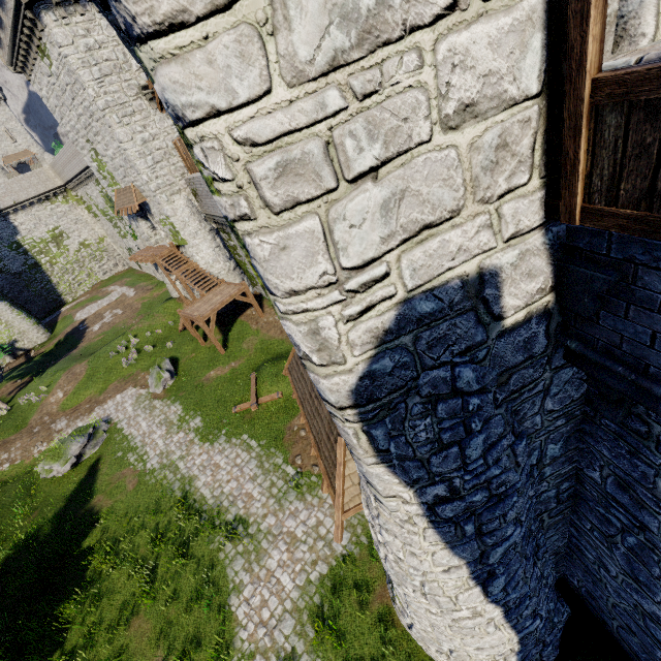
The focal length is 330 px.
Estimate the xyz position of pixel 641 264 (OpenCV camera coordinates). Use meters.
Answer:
(2.49, -0.52, 2.64)

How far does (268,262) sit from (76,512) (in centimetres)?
2010

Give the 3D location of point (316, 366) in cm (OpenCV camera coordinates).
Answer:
(-13, 33, 310)

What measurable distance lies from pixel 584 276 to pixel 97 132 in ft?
96.5

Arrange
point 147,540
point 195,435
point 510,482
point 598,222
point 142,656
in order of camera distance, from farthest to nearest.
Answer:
point 195,435, point 147,540, point 142,656, point 510,482, point 598,222

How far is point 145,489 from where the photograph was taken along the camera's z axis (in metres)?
15.9

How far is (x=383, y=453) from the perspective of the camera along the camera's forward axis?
3863mm

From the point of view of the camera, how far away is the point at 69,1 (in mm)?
18109

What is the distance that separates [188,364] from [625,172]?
25.0m

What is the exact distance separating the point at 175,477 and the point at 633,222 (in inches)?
719

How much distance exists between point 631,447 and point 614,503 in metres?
1.56

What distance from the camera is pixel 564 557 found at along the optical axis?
25.5 ft

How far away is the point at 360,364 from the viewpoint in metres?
3.09

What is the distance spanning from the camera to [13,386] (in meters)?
30.0

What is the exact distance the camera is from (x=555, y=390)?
4348 mm

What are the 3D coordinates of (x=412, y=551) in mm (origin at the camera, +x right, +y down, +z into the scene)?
(1232, 3310, 4961)

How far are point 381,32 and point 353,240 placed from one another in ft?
4.00

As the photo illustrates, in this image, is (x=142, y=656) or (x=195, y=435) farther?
(x=195, y=435)

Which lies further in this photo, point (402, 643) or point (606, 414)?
point (402, 643)

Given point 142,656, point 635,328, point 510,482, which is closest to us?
point 635,328

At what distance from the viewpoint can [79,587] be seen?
1301cm

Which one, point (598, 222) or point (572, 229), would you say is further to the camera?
point (572, 229)

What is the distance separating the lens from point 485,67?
2236mm
